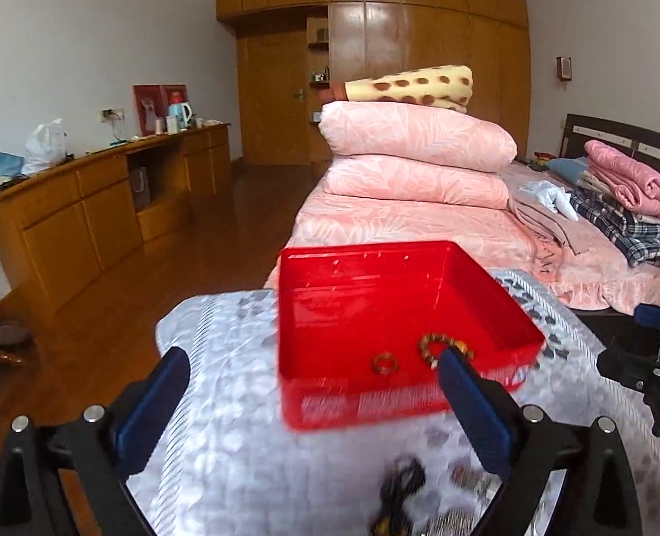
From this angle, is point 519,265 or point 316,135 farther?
point 316,135

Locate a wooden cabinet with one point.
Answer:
(103,208)

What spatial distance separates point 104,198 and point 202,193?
3.572 feet

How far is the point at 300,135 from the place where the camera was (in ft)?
12.092

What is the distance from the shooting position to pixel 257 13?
103.12 inches

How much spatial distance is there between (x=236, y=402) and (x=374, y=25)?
11.809 feet

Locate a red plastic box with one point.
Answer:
[312,288]

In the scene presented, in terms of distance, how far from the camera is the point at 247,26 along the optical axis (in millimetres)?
3016

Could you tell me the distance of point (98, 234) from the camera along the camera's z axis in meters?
1.235

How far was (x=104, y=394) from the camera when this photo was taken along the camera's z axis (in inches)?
29.25

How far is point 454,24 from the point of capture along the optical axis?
236.1 centimetres

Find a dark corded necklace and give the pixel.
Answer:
(399,502)

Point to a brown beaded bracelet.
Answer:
[432,346]

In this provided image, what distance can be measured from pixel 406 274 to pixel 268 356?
233 mm

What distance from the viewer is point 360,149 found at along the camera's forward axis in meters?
0.915

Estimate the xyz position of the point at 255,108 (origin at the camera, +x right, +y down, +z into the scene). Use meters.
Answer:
(-0.972, -2.122, 3.608)

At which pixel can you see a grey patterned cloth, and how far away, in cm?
(232,428), 23.5 cm

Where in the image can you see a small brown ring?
(385, 363)

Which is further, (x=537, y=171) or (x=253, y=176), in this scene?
(x=253, y=176)

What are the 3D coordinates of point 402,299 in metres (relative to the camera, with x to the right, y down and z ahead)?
(0.099, 0.042, 0.412)

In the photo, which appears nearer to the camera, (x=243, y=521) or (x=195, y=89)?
(x=243, y=521)

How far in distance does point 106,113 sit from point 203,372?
223.6 cm

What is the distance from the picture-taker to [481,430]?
0.240ft
